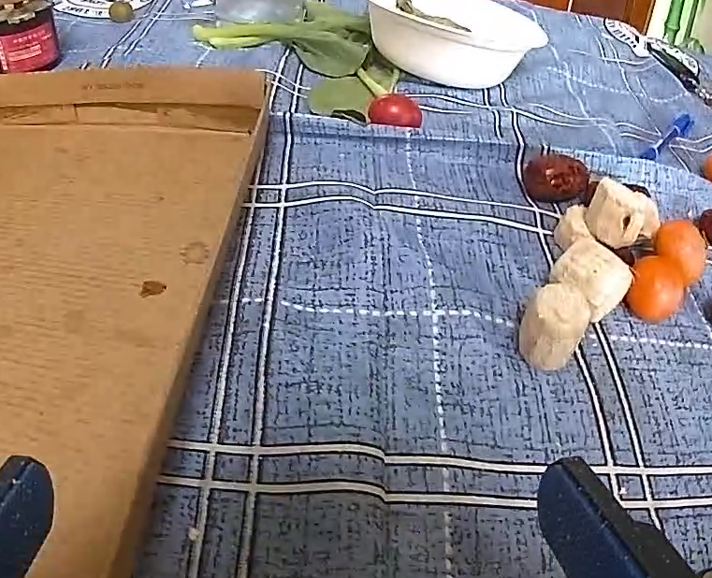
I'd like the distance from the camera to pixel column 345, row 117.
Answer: Maybe 33.0 centimetres.
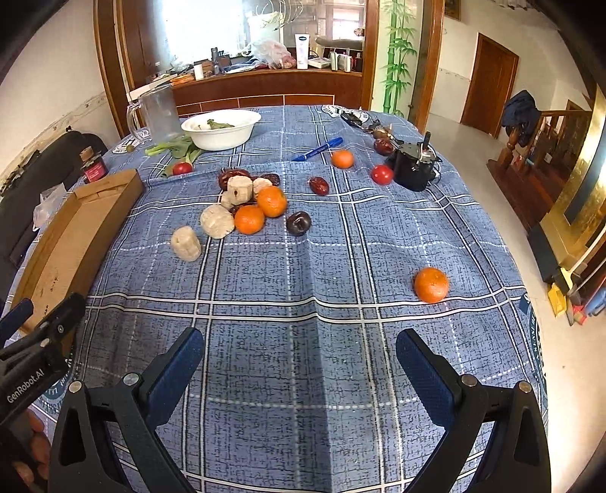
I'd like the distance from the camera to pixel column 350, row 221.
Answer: Maybe 26.0 centimetres.
